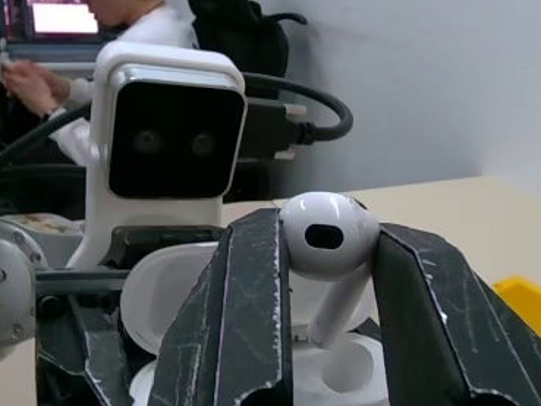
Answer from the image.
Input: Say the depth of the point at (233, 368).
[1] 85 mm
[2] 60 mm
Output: 2
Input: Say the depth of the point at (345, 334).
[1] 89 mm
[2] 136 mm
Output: 2
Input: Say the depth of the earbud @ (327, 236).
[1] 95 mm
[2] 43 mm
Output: 1
